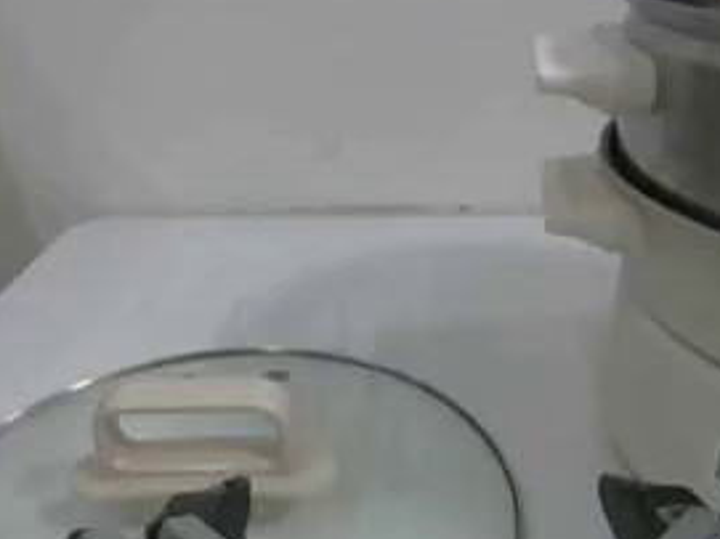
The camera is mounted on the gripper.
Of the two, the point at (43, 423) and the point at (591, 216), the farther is the point at (43, 423).
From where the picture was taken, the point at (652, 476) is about 383 mm away.
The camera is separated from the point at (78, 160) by 740 mm.
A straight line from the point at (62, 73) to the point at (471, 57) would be 327 mm long.
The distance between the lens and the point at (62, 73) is 709 mm.
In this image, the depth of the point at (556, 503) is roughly 402 mm.
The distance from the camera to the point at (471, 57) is 672 mm.
